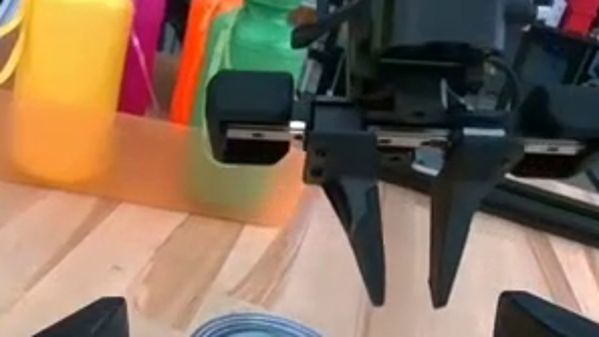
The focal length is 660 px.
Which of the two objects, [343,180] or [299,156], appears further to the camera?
[299,156]

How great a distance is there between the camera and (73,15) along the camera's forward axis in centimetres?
42.6

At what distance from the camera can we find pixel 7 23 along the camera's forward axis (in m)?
0.432

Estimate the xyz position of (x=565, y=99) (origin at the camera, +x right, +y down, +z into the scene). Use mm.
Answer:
(118, -30, 301)

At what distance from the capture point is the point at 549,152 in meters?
0.324

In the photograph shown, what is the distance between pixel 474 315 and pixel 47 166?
1.040 ft

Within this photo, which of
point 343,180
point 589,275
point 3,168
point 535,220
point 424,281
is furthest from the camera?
point 535,220

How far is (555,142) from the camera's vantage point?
0.303 meters

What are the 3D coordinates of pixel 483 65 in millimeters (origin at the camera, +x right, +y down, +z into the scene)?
(76, -42, 282)

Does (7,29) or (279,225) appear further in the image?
(279,225)

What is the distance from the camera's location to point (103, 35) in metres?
0.442

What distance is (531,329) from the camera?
0.095m

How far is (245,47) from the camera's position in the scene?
1.494 feet

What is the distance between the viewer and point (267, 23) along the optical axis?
0.462m

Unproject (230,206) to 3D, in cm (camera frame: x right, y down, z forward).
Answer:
(-5.2, 2.9, 48.8)

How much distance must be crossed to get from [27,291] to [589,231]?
53.0cm

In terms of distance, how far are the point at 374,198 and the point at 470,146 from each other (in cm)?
4.8

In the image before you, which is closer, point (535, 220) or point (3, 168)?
point (3, 168)

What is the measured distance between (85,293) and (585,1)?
3.728 m

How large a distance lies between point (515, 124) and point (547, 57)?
12.778 feet

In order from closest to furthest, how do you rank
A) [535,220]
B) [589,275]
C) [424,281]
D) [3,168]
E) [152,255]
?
[152,255] → [3,168] → [424,281] → [589,275] → [535,220]

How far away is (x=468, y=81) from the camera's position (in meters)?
0.296

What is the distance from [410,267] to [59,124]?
27.6cm
